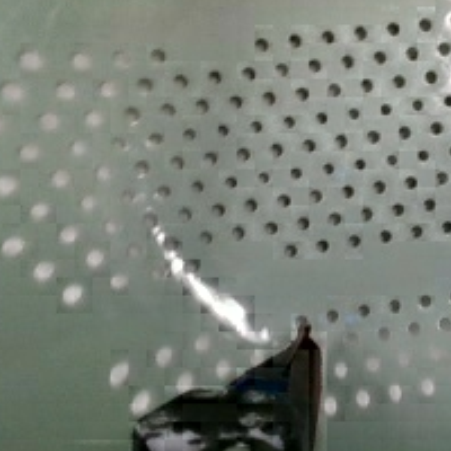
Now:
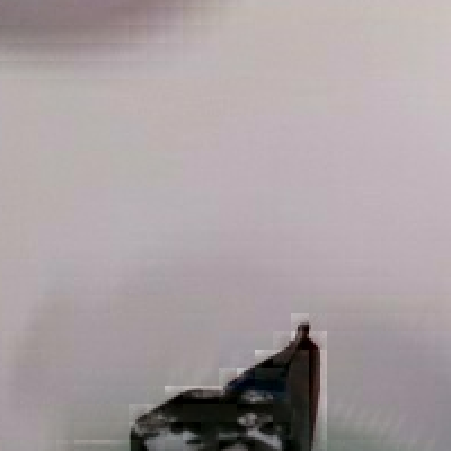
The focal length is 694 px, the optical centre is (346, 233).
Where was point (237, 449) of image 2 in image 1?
on the gripper
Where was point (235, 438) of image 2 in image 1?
on the gripper
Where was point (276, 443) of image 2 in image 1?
on the gripper
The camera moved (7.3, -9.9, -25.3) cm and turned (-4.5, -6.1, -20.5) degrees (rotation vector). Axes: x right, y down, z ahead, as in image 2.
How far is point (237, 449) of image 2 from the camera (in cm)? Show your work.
Match in image 1: it moves with the camera, so can't triangulate
Depth by eye ≈ 10.3 cm
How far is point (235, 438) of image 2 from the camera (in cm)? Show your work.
Match in image 1: it moves with the camera, so can't triangulate
Depth by eye ≈ 10.7 cm
